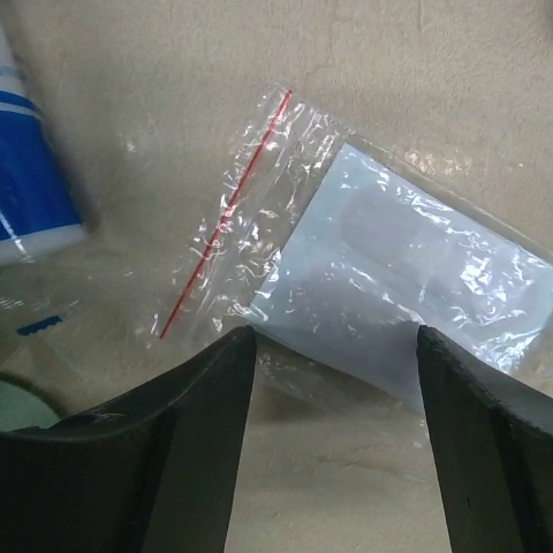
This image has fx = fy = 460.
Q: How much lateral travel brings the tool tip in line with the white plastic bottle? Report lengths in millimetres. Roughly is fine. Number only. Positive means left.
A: +81
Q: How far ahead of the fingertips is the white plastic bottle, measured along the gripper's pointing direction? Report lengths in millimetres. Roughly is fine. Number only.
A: 5
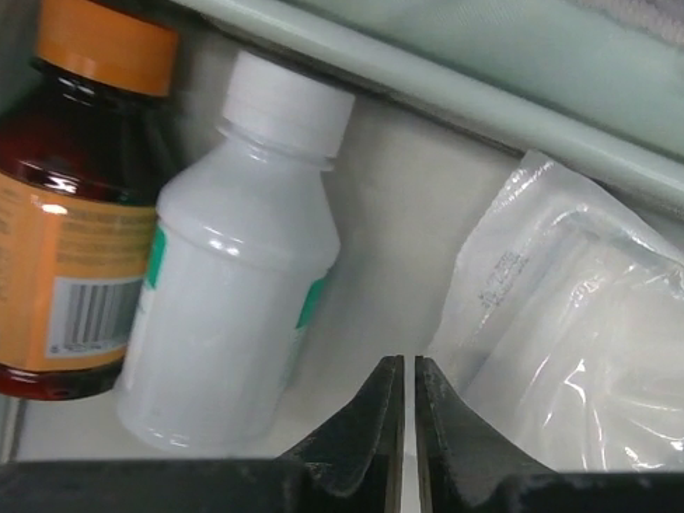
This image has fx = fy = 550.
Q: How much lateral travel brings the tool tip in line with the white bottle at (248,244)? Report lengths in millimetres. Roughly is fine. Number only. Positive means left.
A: +36
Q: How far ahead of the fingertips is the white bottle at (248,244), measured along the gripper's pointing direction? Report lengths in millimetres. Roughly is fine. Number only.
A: 8
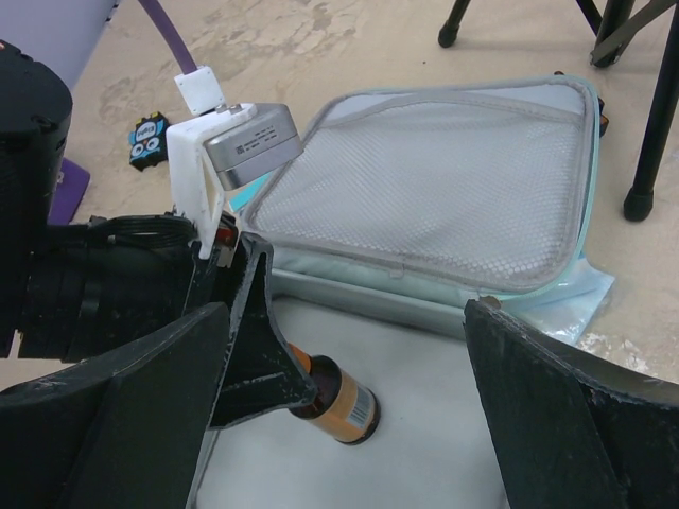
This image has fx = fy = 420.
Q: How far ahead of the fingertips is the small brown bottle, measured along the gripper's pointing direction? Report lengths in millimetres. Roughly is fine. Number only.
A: 22
